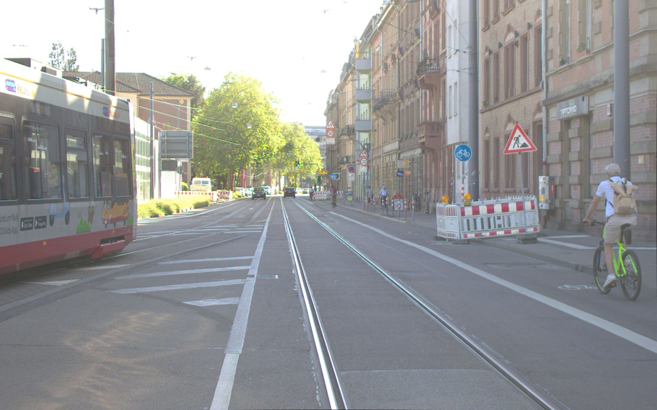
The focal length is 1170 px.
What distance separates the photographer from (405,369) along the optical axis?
9735 mm

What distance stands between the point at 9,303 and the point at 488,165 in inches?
1334

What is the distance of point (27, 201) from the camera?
16.7 m

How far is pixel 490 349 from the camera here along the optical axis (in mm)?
10856

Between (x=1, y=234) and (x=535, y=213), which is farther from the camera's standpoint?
(x=535, y=213)

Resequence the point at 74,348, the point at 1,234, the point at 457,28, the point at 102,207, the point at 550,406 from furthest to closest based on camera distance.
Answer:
the point at 457,28, the point at 102,207, the point at 1,234, the point at 74,348, the point at 550,406

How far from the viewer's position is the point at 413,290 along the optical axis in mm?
17242

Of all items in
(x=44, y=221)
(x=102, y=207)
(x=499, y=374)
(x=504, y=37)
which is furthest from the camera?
(x=504, y=37)

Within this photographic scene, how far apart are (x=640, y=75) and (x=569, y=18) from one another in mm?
9694

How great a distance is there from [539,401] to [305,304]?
6.68 m

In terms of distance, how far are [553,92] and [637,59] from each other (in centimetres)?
1148

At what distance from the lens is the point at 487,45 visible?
49.5 m

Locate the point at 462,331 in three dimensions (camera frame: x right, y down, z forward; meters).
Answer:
(1.43, 1.37, 12.38)

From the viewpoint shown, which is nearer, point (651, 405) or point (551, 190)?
point (651, 405)

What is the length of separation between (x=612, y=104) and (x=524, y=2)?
43.7 feet

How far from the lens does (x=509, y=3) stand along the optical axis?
46.2m

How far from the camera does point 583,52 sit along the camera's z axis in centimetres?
3398

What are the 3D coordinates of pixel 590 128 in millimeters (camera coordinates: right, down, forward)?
(7478, -2021, 33143)

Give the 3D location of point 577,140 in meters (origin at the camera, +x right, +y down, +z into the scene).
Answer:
(7.59, -1.80, 35.41)

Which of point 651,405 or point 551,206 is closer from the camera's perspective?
point 651,405

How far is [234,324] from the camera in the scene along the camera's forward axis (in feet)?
41.6

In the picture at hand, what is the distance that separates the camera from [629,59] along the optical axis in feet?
85.5

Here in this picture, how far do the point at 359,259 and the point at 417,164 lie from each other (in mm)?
52014
